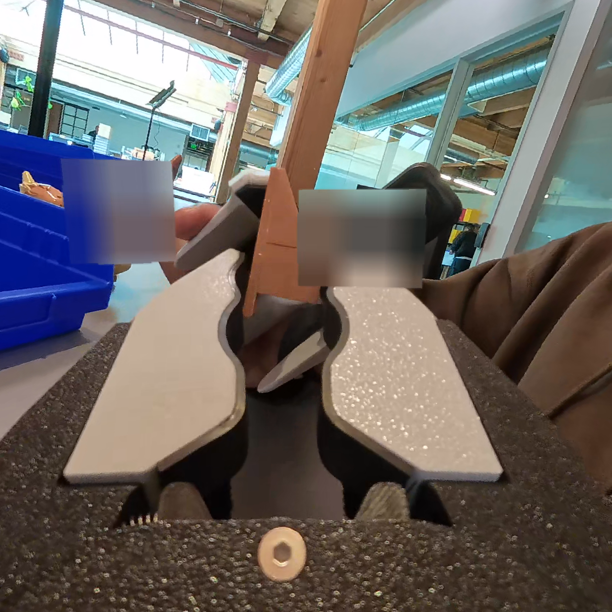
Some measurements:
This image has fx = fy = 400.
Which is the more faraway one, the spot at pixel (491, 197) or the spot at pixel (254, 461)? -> spot at pixel (491, 197)
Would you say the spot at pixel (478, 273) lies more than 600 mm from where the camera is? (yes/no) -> No
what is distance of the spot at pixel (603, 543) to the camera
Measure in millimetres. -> 59
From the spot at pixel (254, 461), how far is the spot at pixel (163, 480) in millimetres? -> 216
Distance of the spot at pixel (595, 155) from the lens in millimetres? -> 2058
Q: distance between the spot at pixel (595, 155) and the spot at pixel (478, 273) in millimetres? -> 2161
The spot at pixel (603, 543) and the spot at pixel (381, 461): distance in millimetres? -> 30
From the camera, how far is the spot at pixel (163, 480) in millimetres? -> 64
